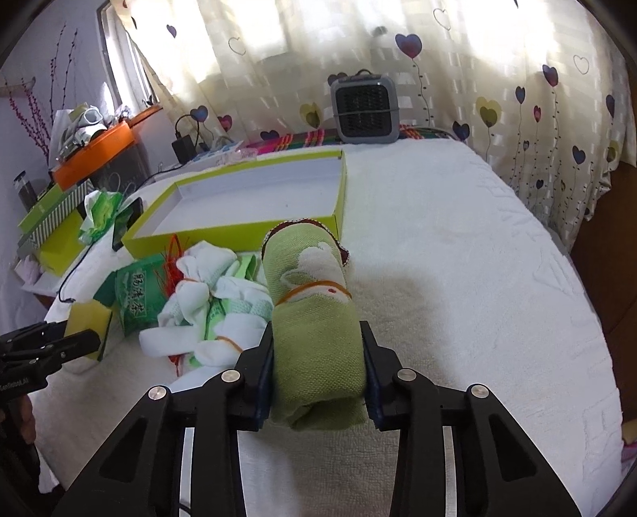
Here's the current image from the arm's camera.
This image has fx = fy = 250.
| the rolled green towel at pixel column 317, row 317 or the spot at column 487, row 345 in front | The rolled green towel at pixel column 317, row 317 |
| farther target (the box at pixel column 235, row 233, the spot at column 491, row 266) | The box at pixel column 235, row 233 |
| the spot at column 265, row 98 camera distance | 48 centimeters |
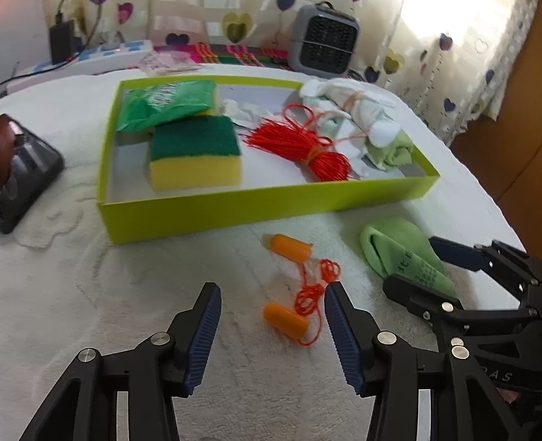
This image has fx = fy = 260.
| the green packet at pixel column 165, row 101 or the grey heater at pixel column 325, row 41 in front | The green packet |
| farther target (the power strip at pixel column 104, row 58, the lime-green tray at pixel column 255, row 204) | The power strip |
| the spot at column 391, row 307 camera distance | 15 centimeters |
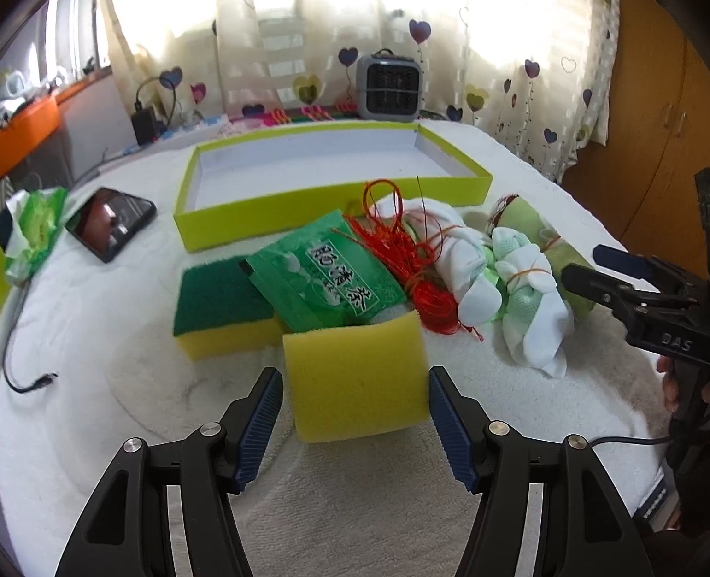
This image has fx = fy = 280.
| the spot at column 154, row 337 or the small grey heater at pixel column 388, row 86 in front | The spot at column 154, row 337 |
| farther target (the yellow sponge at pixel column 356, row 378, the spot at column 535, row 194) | The spot at column 535, row 194 |
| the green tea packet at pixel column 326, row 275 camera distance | 15 centimeters |
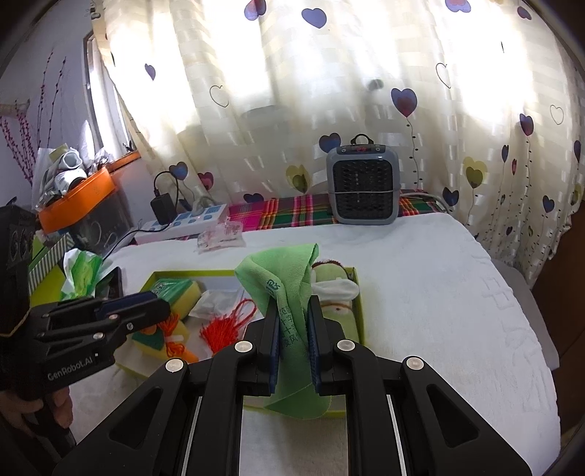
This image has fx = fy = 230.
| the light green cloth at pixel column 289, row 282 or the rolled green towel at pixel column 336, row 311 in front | The light green cloth |
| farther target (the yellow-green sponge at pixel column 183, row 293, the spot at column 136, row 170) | The spot at column 136, row 170 |
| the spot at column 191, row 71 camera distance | 30 centimeters |
